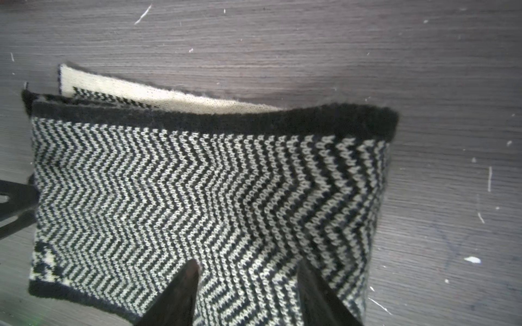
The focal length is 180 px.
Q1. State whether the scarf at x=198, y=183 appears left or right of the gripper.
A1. left

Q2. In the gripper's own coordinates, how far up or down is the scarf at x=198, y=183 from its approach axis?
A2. up 0.7 cm

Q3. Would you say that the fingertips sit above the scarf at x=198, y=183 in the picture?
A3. no

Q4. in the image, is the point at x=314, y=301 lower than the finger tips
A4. yes

